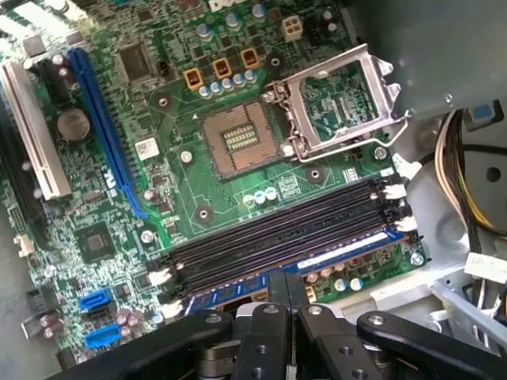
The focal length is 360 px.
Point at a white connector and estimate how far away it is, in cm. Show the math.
Location: (292, 26)
Edges: (290, 16), (295, 40)
Size in the image = √((295 − 290)² + (40 − 16)²) = 25 px
True size ≈ 1.4 cm
Distance = focal length × true size / size in the image = 360 × 1.4 / 25 = 20.2 cm
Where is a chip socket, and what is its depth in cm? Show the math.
Location: (239, 138)
Edges: (210, 150), (270, 127)
Size in the image = √((270 − 210)² + (150 − 127)²) = 64 px
True size ≈ 4.0 cm
Distance = focal length × true size / size in the image = 360 × 4.0 / 64 = 22.5 cm
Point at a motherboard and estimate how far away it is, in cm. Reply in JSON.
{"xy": [170, 168], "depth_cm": 22.7}
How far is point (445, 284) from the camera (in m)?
0.234
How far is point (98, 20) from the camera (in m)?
0.224
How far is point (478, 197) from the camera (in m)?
0.239
